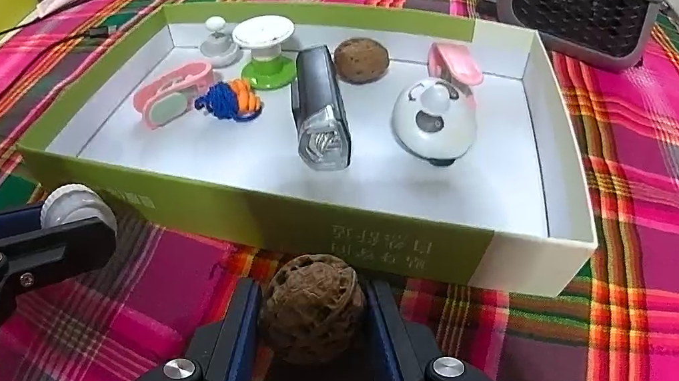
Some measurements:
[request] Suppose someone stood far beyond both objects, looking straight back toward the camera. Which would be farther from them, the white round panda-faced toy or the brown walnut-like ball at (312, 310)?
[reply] the brown walnut-like ball
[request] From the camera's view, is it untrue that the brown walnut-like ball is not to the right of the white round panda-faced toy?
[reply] no
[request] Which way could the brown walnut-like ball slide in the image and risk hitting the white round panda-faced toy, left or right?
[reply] right
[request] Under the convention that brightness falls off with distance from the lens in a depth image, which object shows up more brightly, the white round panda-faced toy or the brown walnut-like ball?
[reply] the brown walnut-like ball
